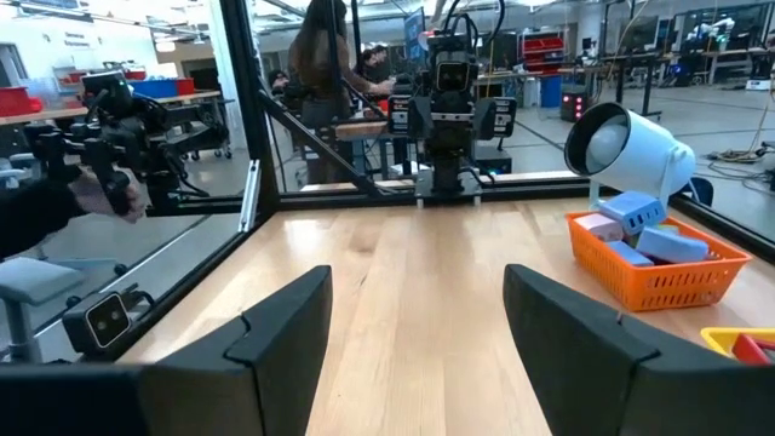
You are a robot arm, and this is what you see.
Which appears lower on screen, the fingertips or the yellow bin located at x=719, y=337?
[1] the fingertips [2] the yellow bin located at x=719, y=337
2

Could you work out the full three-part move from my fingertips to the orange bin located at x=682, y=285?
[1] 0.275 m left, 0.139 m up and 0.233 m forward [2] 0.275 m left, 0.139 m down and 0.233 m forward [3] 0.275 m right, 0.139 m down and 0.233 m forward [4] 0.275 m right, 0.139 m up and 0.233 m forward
3

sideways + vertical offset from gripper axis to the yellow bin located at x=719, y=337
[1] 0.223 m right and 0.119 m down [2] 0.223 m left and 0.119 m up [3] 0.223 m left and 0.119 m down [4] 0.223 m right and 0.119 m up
1

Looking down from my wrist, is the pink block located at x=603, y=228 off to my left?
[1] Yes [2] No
2

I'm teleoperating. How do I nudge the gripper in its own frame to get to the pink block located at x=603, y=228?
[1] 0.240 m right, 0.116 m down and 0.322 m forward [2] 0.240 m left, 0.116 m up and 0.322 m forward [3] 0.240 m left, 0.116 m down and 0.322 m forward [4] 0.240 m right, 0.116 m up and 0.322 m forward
1

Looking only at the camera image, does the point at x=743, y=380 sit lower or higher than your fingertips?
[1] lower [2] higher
1

